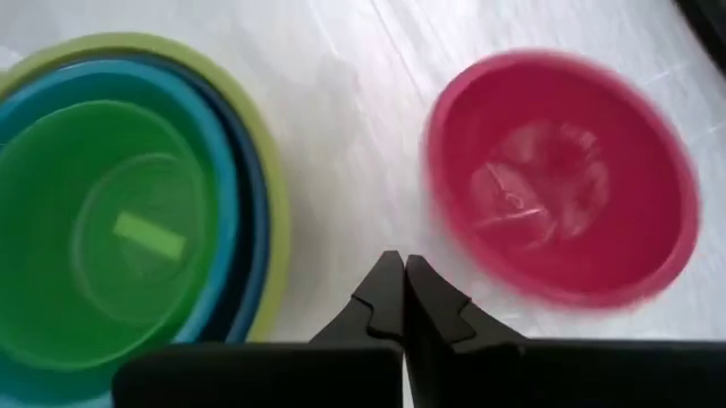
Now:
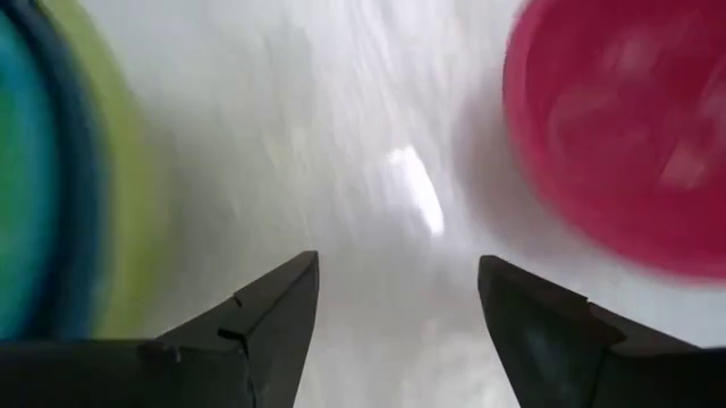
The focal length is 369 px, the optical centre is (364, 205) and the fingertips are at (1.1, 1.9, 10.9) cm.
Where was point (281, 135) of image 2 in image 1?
[330, 163]
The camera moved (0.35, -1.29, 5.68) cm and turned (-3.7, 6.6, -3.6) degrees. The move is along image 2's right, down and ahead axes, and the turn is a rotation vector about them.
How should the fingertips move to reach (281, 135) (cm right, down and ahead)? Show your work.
Same point in image 1: (330, 163)
Lens distortion: small
With the camera's turn undone = (330, 163) rotated by (3.7, -6.6, 3.6) degrees = (290, 134)
Shift in x = 290 - 281 = 9 px, too small to triangulate
Estimated depth ≈ 16.5 cm
Right of the camera = (x - centre x) · depth / focal length = (281 - 364) · 16.5 / 369 = -3.7 cm
Down from the camera = (y - centre y) · depth / focal length = (135 - 205) · 16.5 / 369 = -3.1 cm
From the fingertips = (right, down, depth) - fingertips = (-3.7, -3.1, 16.5) - (1.1, 1.9, 10.9) = (-4.8, -5.0, 5.6) cm
Between the fingers? no
